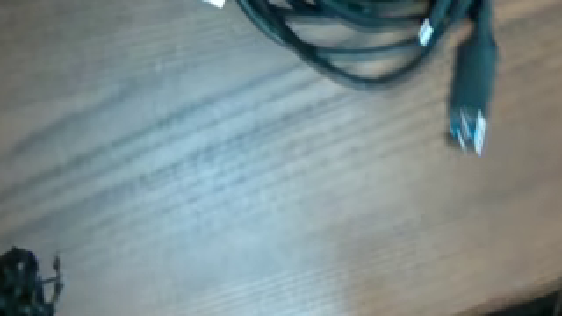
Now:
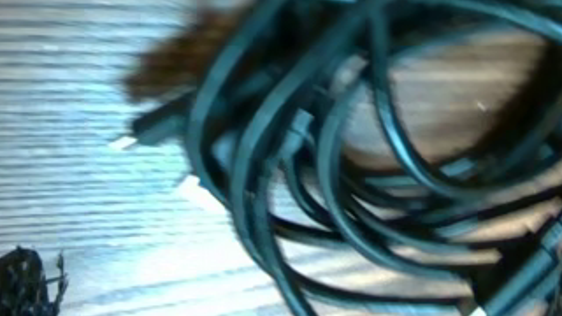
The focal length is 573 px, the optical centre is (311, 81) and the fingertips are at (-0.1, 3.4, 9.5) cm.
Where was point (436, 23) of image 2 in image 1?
out of view
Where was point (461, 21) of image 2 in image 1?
out of view
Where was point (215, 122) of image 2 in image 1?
out of view
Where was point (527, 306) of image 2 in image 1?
[460, 21]
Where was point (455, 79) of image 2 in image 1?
out of view
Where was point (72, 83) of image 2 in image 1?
out of view
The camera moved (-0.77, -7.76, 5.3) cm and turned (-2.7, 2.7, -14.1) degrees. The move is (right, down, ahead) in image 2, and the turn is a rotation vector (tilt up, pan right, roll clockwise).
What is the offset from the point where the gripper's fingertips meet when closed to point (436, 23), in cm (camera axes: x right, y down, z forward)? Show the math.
Same point in image 1: out of view, so can't triangulate
Estimated depth ≈ 11.4 cm
Right of the camera = (x − centre x) × depth ÷ focal length = (436 − 311) × 11.4 ÷ 573 = 2.5 cm
Down from the camera = (y − centre y) × depth ÷ focal length = (23 − 81) × 11.4 ÷ 573 = -1.2 cm
Offset = (right, down, depth) − fingertips = (2.5, -1.2, 11.4) − (-0.1, 3.4, 9.5) = (2.6, -4.6, 1.9) cm
Between the fingers? no
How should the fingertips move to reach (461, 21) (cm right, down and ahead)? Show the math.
Same point in image 1: out of view, so can't triangulate
Estimated depth ≈ 11.4 cm
Right of the camera = (x − centre x) × depth ÷ focal length = (461 − 311) × 11.4 ÷ 573 = 3.0 cm
Down from the camera = (y − centre y) × depth ÷ focal length = (21 − 81) × 11.4 ÷ 573 = -1.2 cm
Offset = (right, down, depth) − fingertips = (3.0, -1.2, 11.4) − (-0.1, 3.4, 9.5) = (3.1, -4.6, 1.9) cm
Between the fingers? no
